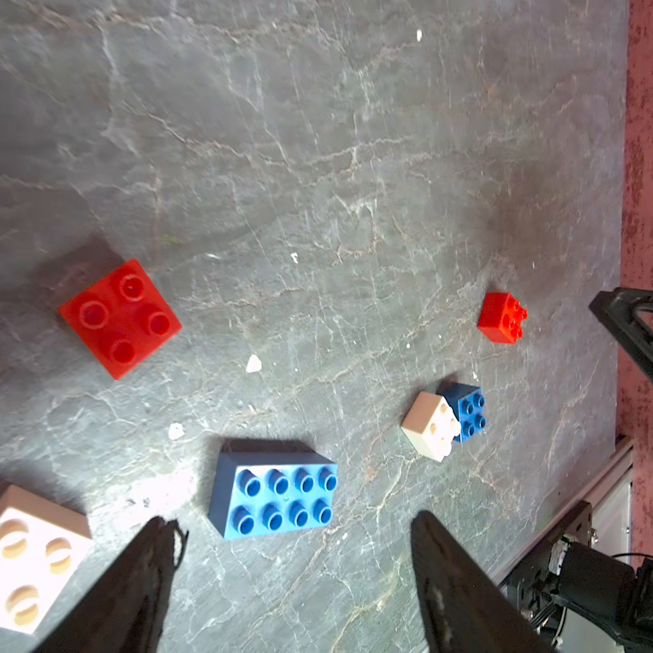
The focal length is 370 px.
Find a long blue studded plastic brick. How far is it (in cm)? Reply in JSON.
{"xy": [275, 491], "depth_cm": 17.5}
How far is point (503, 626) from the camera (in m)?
0.06
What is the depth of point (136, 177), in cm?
15.5
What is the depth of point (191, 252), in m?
0.17
